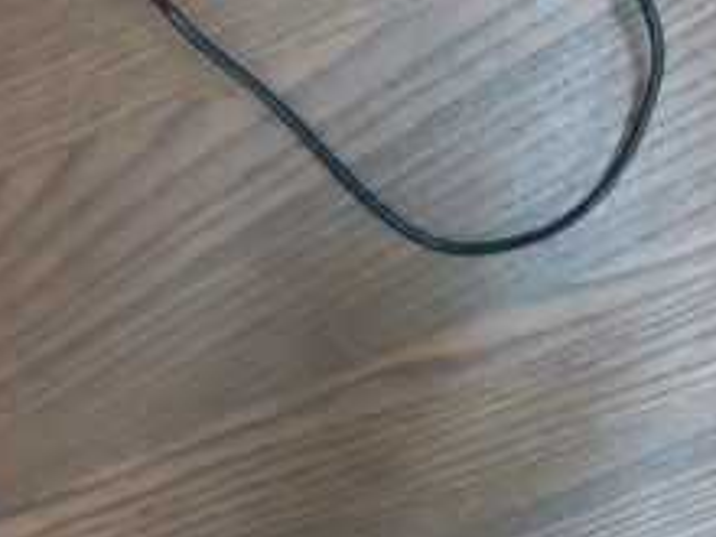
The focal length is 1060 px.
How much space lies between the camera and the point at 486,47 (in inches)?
15.88

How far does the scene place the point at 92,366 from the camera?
427 millimetres

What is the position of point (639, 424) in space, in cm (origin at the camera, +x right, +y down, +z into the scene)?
(10.8, 5.9, 40.1)

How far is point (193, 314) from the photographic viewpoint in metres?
0.421

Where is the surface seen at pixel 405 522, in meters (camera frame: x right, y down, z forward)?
(0.019, 0.096, 0.413)

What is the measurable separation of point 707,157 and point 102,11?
0.798ft

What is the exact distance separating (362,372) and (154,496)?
3.63 inches

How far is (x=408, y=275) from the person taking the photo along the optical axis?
410 millimetres

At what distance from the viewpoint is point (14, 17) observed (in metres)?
0.427

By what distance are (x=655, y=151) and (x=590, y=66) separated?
4.1 centimetres

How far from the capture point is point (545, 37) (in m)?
0.400

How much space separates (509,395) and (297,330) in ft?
0.278

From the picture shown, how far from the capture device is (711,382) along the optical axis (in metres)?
0.397

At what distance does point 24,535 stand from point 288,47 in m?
0.212

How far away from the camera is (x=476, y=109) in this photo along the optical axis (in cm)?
40.5

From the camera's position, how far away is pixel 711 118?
1.290 feet

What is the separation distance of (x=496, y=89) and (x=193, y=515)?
7.86 inches

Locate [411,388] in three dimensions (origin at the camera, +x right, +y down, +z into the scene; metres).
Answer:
(0.022, 0.045, 0.411)
